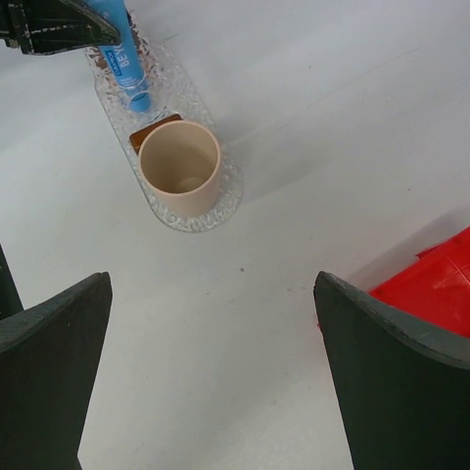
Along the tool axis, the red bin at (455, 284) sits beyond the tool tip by 0.139 metres.
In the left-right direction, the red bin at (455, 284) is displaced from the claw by 0.263 metres to the right.
